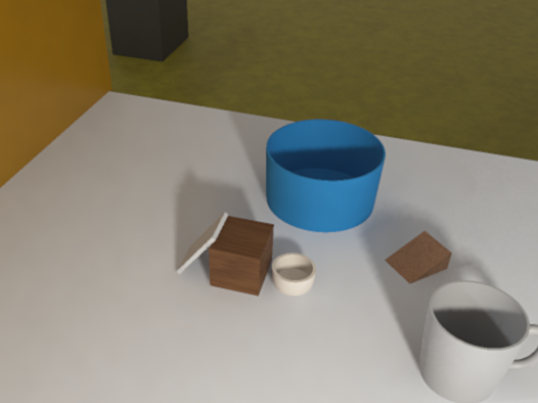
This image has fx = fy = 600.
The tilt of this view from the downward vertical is 54°.
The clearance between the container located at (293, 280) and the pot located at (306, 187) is 0.073 m.
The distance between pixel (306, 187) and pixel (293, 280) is 0.129 m.
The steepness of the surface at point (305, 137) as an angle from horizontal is 88°.
